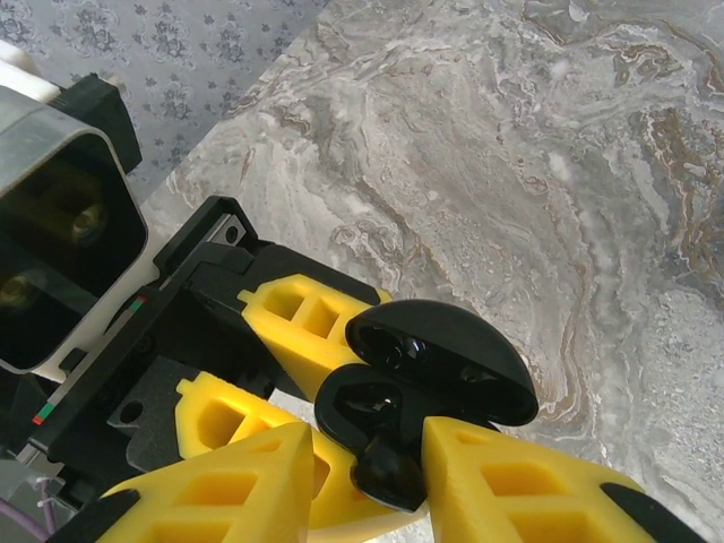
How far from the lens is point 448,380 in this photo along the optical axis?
0.329 ft

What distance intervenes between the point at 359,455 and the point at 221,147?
581 millimetres

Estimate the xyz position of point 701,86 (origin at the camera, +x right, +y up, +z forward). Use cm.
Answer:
(27.7, 15.2, 35.8)

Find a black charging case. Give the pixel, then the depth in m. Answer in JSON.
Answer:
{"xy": [444, 360], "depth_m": 0.097}

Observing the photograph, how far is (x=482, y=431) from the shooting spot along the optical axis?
0.08m

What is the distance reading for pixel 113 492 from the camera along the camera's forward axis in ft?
0.21

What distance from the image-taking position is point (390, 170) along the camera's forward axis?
0.46 metres

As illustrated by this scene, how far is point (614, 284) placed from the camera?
1.079ft

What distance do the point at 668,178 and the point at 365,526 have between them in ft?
1.20

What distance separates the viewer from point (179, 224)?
0.58 meters

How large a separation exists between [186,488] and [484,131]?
1.404 ft

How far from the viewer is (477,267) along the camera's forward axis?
1.247ft

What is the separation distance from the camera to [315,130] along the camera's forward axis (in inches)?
21.11

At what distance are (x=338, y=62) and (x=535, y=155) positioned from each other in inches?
11.83

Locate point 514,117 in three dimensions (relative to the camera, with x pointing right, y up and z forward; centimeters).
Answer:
(14.5, 14.9, 42.3)

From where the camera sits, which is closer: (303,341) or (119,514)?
(119,514)

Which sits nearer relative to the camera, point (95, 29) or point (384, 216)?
point (384, 216)

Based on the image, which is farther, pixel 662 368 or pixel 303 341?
pixel 662 368
